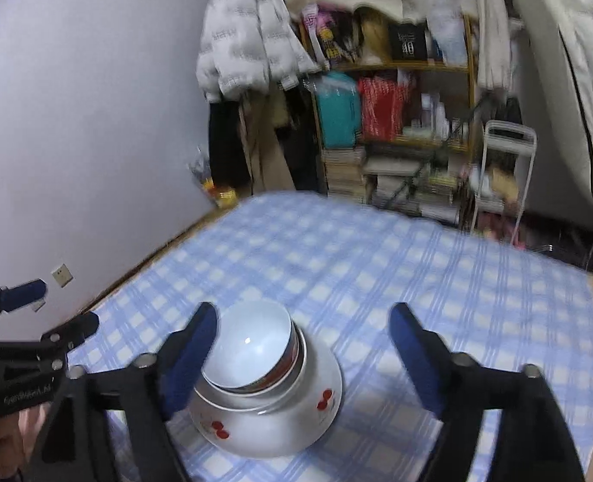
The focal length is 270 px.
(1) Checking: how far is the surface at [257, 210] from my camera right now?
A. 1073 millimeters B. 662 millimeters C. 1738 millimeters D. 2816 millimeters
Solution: B. 662 millimeters
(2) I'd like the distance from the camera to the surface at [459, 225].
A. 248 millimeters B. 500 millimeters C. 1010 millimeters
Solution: C. 1010 millimeters
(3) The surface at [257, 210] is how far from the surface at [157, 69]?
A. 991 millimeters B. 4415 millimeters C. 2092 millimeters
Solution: A. 991 millimeters
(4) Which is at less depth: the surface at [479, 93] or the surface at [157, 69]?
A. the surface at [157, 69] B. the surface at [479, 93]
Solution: B. the surface at [479, 93]
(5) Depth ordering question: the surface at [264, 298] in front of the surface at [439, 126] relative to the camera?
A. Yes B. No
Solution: A. Yes
